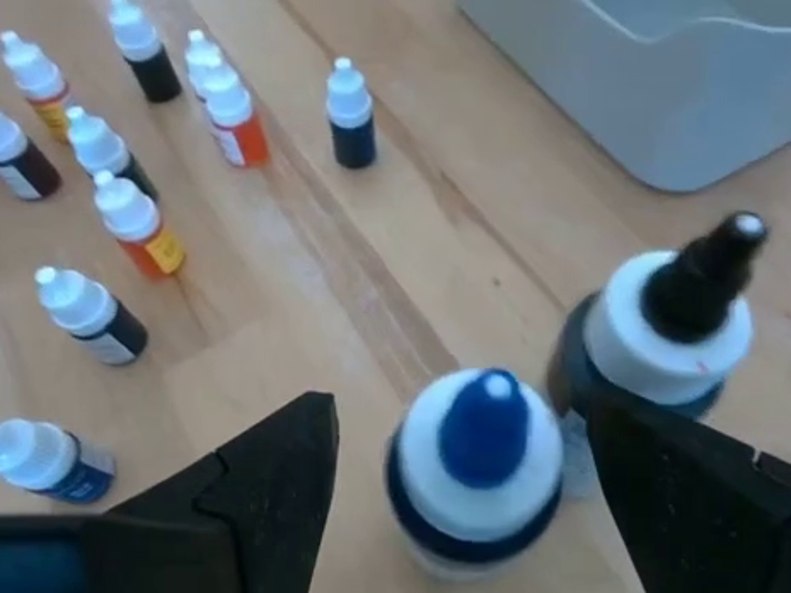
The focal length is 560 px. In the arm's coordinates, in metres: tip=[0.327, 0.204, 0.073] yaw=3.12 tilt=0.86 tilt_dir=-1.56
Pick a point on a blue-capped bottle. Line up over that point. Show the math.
Blue-capped bottle: at (474, 457)
Spot straight below the gripper: (465, 403)
Error right in the picture ~ -0.001 m
Error up in the picture ~ -0.015 m
Picture right, in the arm's axes = (cos(yaw), sin(yaw)) = (cos(3.12), sin(3.12)) = (-1.000, 0.022)
Picture up, in the arm's axes = (-sin(yaw), cos(yaw)) = (-0.022, -1.000)
Move = error right * picture right + error up * picture up = -0.001 * (-1.000, 0.022) + (-0.015) * (-0.022, -1.000) = (0.001, 0.015) m
Goal = tip + move = (0.327, 0.204) + (0.001, 0.015) = (0.328, 0.219) m
Distance to move = sqrt(0.001**2 + 0.015**2) = 0.015 m
Lined up to begin with (within 0.02 m)? 0.015 < 0.02, so yes
